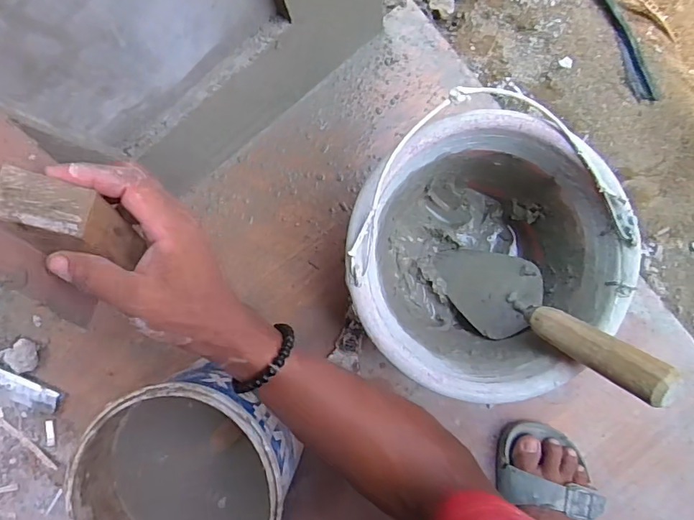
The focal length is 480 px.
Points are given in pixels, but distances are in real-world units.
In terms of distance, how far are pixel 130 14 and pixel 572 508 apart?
617 millimetres

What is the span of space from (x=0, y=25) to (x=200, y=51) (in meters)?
0.16

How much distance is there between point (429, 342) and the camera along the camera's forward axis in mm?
479

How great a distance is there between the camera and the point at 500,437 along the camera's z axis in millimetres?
556

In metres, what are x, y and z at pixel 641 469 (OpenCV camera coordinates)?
(0.350, 0.248, 0.567)

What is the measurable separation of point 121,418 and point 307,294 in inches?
9.25

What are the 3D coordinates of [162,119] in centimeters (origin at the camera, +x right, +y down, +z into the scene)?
(-17.2, -13.1, 44.8)

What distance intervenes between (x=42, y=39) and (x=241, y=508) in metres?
0.42

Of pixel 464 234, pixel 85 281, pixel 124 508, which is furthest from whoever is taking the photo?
pixel 464 234

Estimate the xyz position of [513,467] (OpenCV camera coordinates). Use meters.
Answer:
(0.188, 0.235, 0.539)

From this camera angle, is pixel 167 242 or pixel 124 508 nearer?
pixel 167 242

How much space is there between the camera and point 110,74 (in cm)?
35.7

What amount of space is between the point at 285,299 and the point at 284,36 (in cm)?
28.9

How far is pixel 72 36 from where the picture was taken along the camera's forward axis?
12.09 inches

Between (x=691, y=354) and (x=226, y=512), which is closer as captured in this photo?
(x=226, y=512)

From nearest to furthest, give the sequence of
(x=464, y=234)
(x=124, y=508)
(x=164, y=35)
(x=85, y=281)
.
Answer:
(x=85, y=281) → (x=164, y=35) → (x=124, y=508) → (x=464, y=234)

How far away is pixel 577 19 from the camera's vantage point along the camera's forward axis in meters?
0.58

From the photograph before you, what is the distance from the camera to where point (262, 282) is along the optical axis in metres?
0.58

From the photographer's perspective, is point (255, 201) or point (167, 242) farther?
point (255, 201)

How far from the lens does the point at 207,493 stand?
0.46 meters

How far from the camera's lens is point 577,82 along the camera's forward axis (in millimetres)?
589

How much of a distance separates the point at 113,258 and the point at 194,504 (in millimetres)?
294

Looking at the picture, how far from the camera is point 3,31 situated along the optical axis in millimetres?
272
